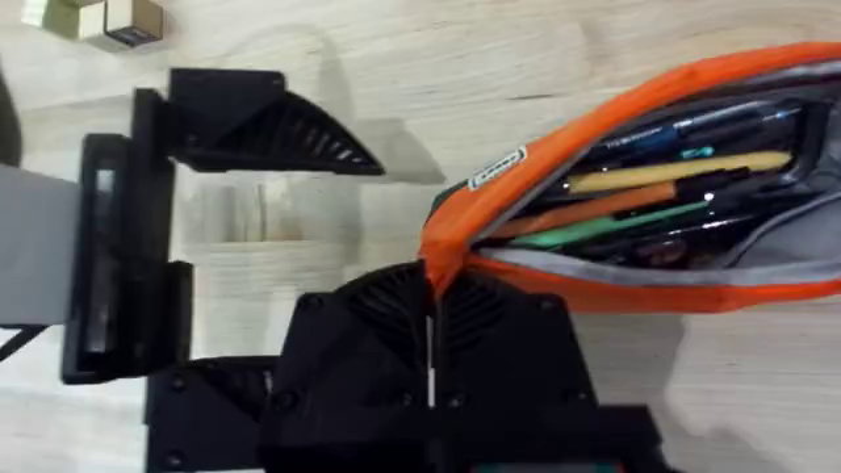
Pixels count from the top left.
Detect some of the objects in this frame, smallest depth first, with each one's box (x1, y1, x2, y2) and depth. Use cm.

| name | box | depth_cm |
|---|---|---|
| black pen | [561, 192, 819, 267] | 23.9 |
| yellow pencil | [565, 151, 791, 193] | 24.0 |
| black pen | [570, 101, 802, 173] | 24.2 |
| green pencil | [512, 201, 708, 248] | 24.2 |

